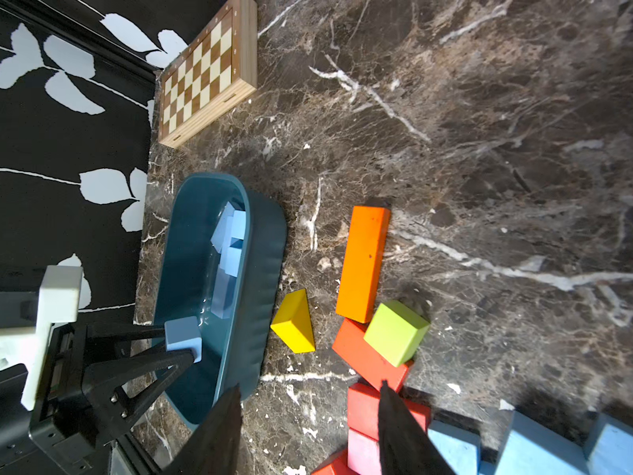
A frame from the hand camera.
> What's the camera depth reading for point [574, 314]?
approx. 15.5 centimetres
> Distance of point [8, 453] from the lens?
approx. 17.8 centimetres
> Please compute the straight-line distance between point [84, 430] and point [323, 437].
approx. 19.1 centimetres
